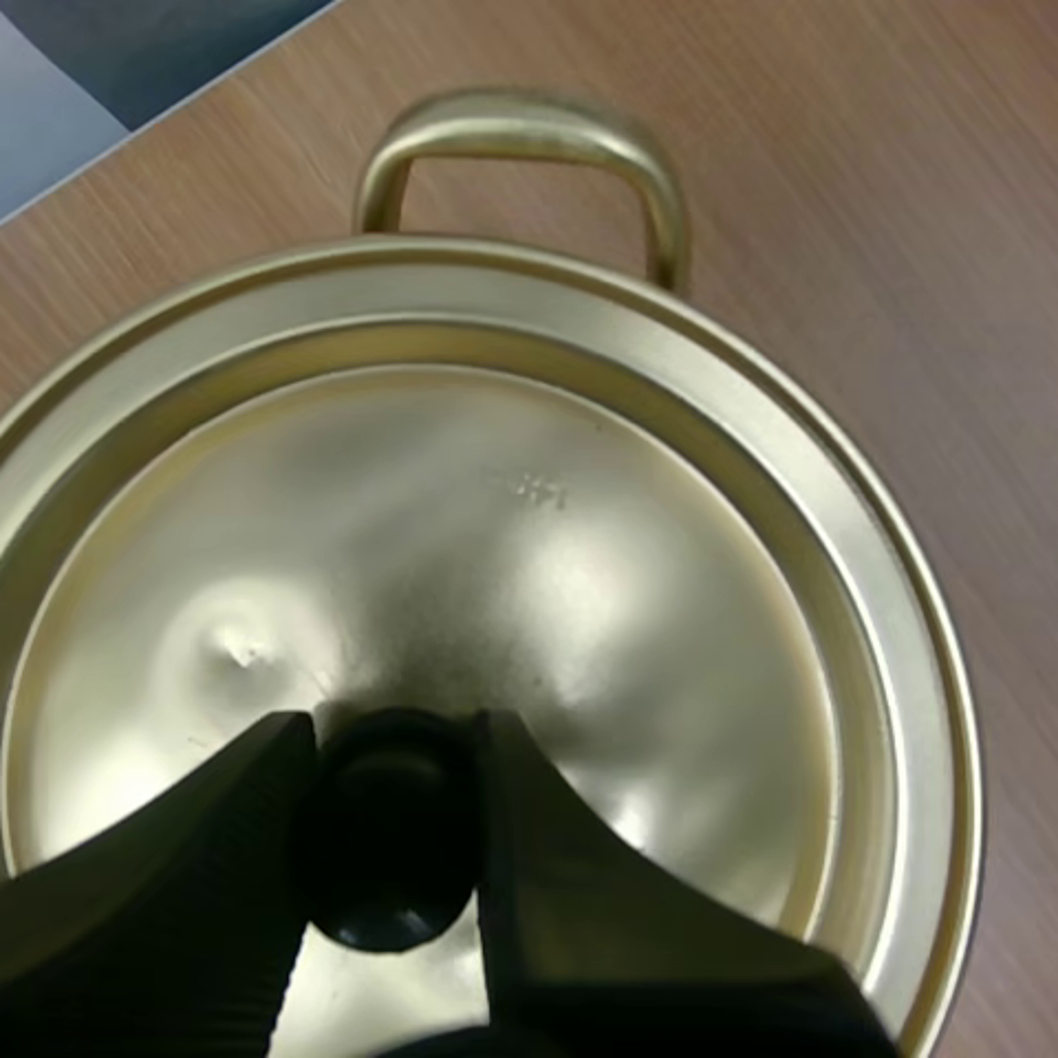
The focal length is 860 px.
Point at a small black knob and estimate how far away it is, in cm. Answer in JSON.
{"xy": [389, 849], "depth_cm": 11.5}
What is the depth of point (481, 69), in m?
0.222
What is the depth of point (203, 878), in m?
0.084
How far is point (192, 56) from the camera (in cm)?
22.4
